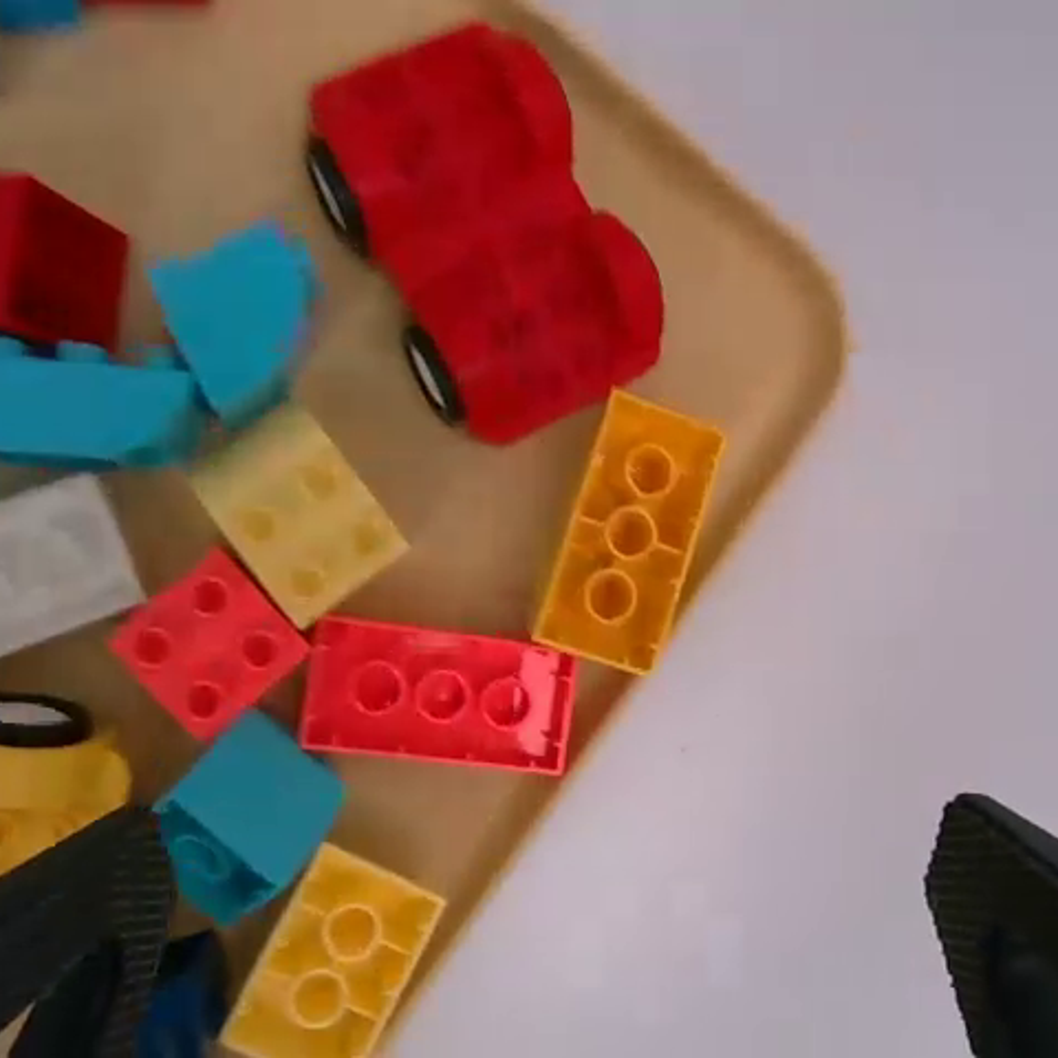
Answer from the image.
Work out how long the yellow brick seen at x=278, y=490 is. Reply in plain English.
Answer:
4.4 cm.
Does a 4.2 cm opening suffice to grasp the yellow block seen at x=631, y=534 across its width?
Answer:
yes
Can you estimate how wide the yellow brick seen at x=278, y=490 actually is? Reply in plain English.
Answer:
About 3.1 cm across.
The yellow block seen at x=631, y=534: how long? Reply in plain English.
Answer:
It comes to about 6.4 cm.
